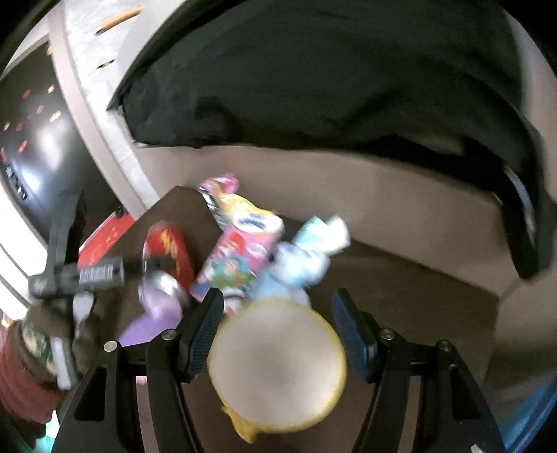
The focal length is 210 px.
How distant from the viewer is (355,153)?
159 millimetres

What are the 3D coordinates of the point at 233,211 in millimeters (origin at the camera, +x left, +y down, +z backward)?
(52, -29, -249)

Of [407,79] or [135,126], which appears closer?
[407,79]

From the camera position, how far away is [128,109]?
326 millimetres

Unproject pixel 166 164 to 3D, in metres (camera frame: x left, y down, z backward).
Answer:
(0.262, -0.168, -0.437)

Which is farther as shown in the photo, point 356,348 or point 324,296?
point 324,296

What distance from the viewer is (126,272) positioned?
0.16 metres

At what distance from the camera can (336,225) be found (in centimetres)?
21.5

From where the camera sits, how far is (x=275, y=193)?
0.26m

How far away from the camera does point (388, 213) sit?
0.17 metres

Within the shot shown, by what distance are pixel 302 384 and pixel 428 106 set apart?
0.20m

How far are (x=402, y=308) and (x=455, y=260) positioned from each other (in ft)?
0.22

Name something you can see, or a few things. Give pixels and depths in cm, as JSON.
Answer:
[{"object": "purple sponge", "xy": [153, 321], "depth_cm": 16.8}, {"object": "black bag", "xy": [331, 87], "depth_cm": 11.5}, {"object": "can", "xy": [171, 247], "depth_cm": 22.7}]

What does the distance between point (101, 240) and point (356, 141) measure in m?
2.06

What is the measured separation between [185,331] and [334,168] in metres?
0.17

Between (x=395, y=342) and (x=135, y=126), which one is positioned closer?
(x=395, y=342)

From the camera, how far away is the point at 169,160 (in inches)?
16.07

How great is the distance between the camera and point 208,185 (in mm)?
249
